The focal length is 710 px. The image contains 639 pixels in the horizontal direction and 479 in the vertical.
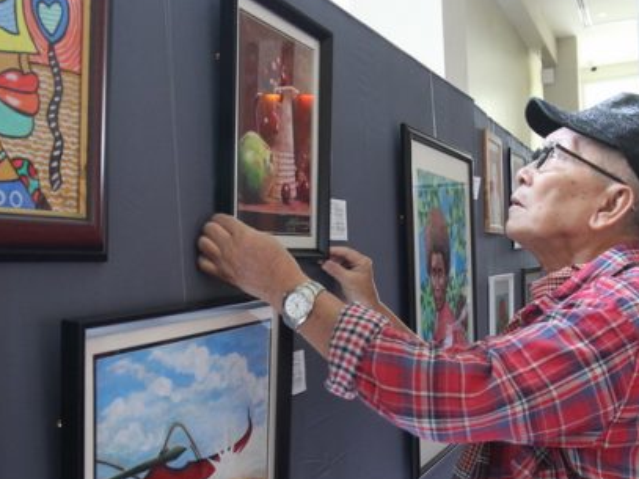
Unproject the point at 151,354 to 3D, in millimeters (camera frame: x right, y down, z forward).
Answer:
(-248, 170, 1028)

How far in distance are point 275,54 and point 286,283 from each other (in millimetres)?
502

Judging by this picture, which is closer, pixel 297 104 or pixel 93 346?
pixel 93 346

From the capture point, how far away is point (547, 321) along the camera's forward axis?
3.68 feet

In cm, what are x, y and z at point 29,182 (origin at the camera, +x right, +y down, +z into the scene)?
(-34, -7, 83)

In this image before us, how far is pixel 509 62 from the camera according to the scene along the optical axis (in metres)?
7.33

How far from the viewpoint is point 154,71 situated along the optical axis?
1096mm

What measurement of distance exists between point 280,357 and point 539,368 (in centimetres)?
54

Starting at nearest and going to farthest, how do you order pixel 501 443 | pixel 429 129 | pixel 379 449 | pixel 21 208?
1. pixel 21 208
2. pixel 501 443
3. pixel 379 449
4. pixel 429 129

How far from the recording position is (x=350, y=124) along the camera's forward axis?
183cm

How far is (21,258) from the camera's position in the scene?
824mm

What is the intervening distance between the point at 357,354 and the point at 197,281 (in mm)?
328

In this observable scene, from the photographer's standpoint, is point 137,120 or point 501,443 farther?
point 501,443

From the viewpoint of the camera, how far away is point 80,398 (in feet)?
2.89

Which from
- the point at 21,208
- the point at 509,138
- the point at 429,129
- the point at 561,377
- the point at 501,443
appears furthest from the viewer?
the point at 509,138

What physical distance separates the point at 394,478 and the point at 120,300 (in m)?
1.34

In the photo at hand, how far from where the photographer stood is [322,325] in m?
1.06

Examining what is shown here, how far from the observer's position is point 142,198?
1.06 meters

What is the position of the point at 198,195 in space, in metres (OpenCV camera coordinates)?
(-0.21, -0.07, 1.20)

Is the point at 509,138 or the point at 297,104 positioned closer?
the point at 297,104

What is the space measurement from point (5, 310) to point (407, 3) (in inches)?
121

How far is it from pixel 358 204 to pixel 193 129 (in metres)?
0.76

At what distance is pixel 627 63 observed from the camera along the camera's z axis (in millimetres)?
11742
